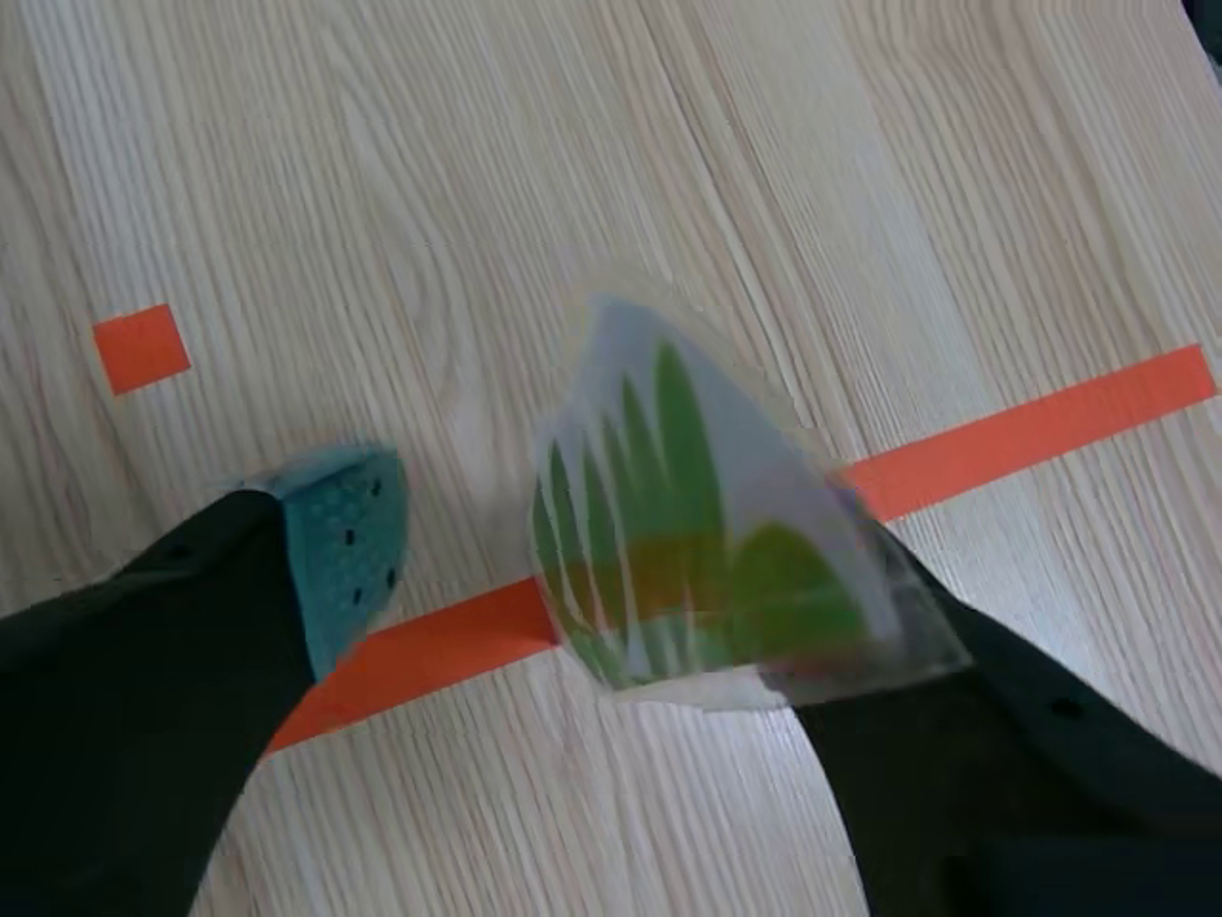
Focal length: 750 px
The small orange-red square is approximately 2.1 cm in width.
